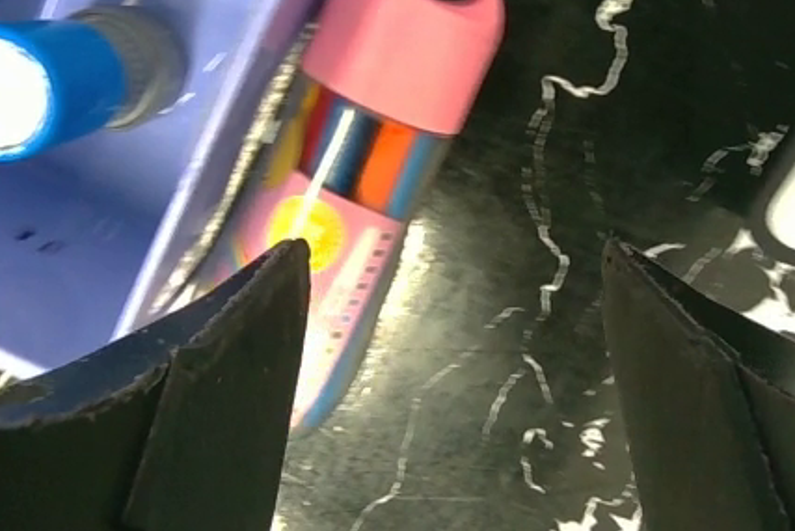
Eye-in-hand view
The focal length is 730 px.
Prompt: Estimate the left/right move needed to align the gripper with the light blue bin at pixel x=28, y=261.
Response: Left: 101 millimetres

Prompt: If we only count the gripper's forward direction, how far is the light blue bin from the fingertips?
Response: 13 millimetres

